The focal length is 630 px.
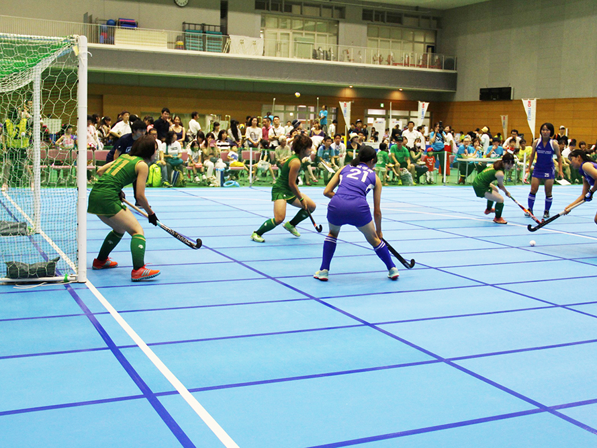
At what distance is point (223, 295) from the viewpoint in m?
6.21

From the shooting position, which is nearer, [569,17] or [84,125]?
[84,125]

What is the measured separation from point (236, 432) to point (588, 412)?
2068 millimetres

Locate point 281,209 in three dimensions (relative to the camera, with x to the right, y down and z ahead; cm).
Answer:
(-26, -21, 920)

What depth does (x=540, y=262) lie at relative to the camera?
27.2 feet

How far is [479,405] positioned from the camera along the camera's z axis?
12.4ft

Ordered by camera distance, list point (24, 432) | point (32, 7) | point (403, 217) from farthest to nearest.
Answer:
point (32, 7) > point (403, 217) > point (24, 432)

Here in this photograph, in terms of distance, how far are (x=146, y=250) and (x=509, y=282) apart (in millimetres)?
4692

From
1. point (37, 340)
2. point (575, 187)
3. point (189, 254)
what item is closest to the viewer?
point (37, 340)

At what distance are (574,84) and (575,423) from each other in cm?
3350

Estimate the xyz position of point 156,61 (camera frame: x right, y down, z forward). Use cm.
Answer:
(-684, -780, 3025)

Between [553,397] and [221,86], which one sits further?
[221,86]

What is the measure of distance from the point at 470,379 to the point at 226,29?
3232 centimetres

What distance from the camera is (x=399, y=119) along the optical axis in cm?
3967

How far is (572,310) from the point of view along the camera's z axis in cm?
593

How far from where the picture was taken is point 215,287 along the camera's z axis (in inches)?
257

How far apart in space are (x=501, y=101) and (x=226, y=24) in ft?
53.5

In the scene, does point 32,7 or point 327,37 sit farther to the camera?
point 327,37

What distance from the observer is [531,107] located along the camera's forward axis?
21607 mm

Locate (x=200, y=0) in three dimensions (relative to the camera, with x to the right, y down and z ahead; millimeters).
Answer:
(-5145, -11731, 33054)

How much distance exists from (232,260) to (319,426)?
15.4 feet

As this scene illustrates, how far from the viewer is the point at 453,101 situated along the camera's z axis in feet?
129

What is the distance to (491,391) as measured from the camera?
3986 mm
